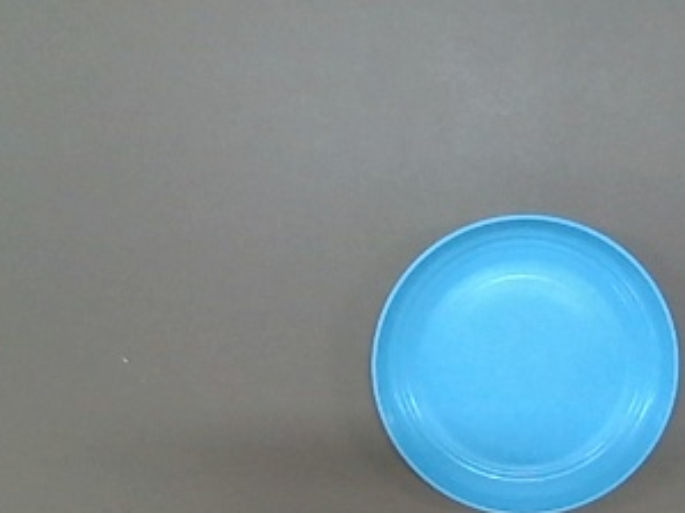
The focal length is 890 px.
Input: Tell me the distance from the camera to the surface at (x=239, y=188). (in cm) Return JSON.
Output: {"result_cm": 60.7}
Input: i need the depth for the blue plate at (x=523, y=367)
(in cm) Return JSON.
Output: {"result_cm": 58.0}
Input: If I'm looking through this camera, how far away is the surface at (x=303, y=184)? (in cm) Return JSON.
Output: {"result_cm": 60.2}
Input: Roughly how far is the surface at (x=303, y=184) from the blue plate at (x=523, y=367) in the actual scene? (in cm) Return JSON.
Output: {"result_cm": 19.1}
